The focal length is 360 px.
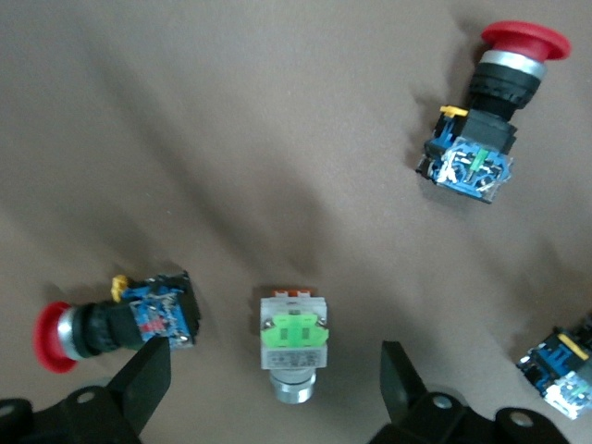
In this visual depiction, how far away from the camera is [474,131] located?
0.538 ft

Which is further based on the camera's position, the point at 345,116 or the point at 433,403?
the point at 345,116

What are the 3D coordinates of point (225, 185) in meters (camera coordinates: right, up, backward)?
(-0.040, 0.022, -0.193)

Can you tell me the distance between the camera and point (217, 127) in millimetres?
183

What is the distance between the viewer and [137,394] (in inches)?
4.73

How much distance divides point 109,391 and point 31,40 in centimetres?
16.3

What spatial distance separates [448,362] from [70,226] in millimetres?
247

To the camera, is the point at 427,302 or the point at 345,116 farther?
the point at 427,302

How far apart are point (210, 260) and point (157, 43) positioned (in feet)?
0.374

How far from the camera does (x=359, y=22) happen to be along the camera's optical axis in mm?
173

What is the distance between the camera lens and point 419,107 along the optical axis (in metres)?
0.187

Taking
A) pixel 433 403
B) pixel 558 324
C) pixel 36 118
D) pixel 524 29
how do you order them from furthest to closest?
pixel 558 324 → pixel 36 118 → pixel 524 29 → pixel 433 403

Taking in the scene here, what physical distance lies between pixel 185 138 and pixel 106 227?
6.7 cm

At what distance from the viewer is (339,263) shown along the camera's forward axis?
0.212m

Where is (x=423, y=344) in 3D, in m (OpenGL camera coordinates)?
(0.081, -0.078, -0.234)

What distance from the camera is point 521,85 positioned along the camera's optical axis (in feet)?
0.516

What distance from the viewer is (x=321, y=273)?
213 millimetres
